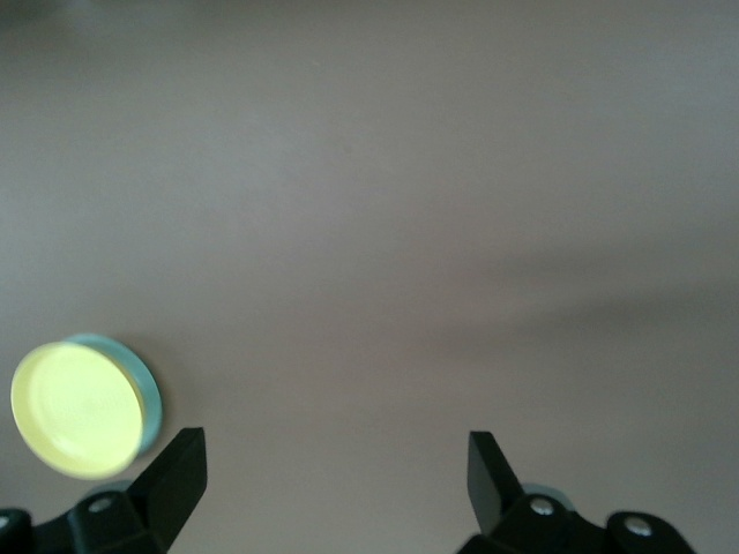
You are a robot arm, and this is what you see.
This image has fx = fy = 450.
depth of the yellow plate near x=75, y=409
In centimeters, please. 60.6
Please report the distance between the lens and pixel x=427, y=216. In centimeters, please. 50.7
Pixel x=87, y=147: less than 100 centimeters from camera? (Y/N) Y.
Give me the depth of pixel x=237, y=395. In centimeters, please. 58.7
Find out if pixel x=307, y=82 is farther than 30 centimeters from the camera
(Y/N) Y.
